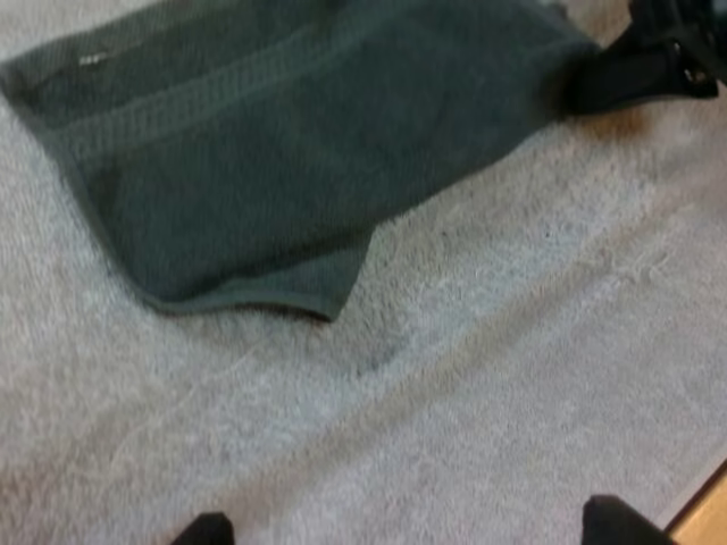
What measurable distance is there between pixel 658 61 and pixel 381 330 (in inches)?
8.16

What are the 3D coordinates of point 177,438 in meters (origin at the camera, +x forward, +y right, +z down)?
(0.314, -0.091, 0.069)

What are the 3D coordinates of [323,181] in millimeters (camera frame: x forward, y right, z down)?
(366, -29, -55)

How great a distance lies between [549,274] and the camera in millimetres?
391

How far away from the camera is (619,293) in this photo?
0.404 meters

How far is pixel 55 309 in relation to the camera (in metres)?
0.318

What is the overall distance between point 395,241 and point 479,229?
0.050m

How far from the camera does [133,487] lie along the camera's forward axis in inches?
11.95

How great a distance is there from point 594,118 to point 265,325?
24.7 cm

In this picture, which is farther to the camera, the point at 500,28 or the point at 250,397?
the point at 500,28

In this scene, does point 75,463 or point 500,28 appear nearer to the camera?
point 75,463

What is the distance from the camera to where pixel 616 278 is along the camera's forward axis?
406mm

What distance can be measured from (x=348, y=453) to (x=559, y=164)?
0.699ft

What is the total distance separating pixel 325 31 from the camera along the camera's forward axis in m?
0.398

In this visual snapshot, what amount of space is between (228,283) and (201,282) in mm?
13

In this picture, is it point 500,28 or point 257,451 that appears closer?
point 257,451

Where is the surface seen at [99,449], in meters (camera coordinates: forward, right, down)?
(0.305, -0.122, 0.072)

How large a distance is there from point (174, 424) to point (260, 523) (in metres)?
0.060

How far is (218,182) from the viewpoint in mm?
353

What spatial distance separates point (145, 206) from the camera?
1.115 feet

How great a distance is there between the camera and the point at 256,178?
14.10 inches
